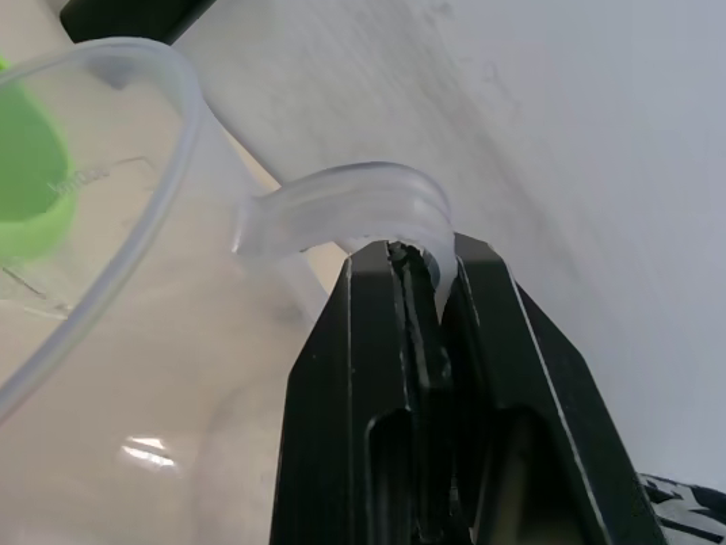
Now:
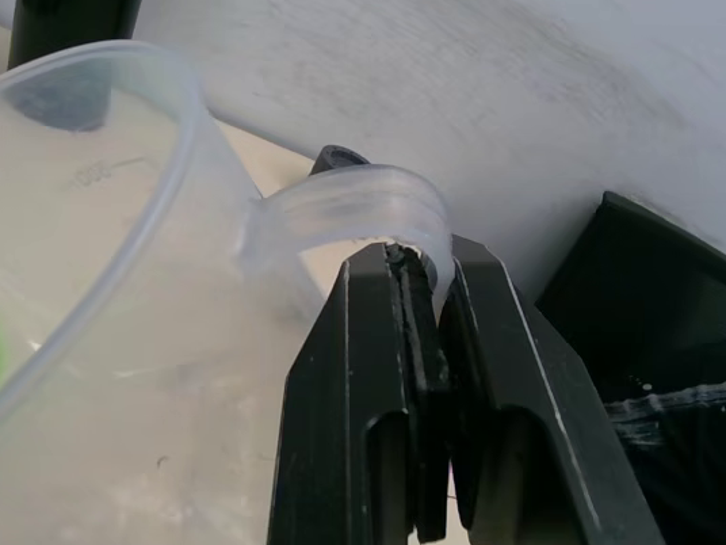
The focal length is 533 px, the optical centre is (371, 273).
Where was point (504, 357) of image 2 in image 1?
on the gripper
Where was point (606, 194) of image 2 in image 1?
hidden
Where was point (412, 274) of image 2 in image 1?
on the gripper
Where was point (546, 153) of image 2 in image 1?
hidden
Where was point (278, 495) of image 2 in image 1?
on the gripper
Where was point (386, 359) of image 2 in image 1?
on the gripper
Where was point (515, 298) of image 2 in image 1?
on the gripper
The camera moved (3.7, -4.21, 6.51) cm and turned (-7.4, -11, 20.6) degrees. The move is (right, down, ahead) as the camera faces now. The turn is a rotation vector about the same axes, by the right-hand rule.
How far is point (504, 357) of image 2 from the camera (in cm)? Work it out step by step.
Same point in image 1: it moves with the camera, so can't triangulate
Depth by eye ≈ 6.2 cm
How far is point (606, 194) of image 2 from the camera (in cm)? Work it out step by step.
Same point in image 1: hidden, so can't triangulate
Depth by eye ≈ 74.1 cm
